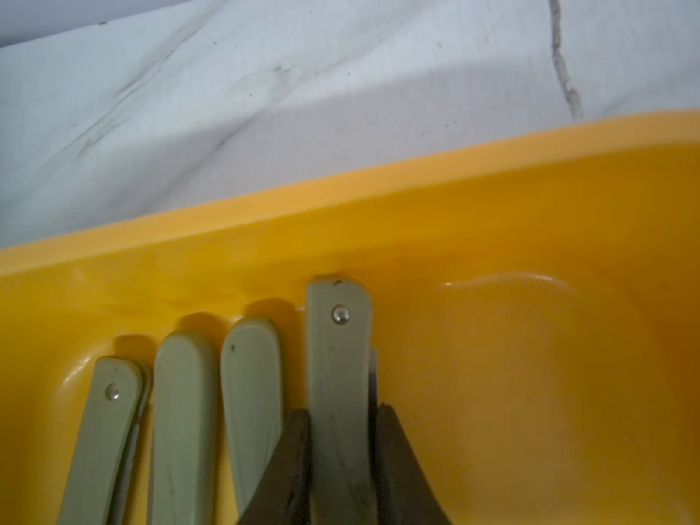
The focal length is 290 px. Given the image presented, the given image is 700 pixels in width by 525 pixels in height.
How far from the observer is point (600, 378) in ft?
0.328

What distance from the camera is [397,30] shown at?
0.440 feet

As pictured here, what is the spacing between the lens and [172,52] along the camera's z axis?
14.8cm

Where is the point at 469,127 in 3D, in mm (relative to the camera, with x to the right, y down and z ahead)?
(49, -52, 122)

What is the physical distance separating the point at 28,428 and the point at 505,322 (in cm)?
18.0

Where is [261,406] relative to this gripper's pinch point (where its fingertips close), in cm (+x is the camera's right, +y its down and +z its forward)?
(-2.7, -0.4, 0.3)

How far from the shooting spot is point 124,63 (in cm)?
15.0

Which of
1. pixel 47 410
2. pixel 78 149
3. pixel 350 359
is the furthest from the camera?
pixel 78 149

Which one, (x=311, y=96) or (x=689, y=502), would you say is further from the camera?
(x=311, y=96)

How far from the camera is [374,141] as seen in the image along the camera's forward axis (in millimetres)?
126

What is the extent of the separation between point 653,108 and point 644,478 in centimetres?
12.0

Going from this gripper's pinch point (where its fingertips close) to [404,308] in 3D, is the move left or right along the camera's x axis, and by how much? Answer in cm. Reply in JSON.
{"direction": "right", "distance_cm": 2.2}

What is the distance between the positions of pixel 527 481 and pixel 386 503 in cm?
5.8

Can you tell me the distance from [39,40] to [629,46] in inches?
11.64

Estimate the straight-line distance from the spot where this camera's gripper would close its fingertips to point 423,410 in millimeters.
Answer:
28

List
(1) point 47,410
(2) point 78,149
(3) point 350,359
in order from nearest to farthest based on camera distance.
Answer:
1. (3) point 350,359
2. (1) point 47,410
3. (2) point 78,149

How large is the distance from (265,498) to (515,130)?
0.457 ft

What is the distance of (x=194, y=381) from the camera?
104 mm

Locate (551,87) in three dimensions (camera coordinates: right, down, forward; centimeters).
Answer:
(8.1, -6.6, 12.1)

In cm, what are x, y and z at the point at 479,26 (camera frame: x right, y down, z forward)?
(5.6, -9.6, 12.9)

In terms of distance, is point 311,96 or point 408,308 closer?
point 408,308

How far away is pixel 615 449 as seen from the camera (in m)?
0.096

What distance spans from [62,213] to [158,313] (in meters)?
0.084

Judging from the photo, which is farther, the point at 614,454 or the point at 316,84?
the point at 316,84

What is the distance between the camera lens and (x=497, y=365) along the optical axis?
0.104 m

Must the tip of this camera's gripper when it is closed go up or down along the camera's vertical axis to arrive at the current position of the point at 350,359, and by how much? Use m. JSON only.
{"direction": "up", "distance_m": 0.023}

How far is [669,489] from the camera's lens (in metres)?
0.093
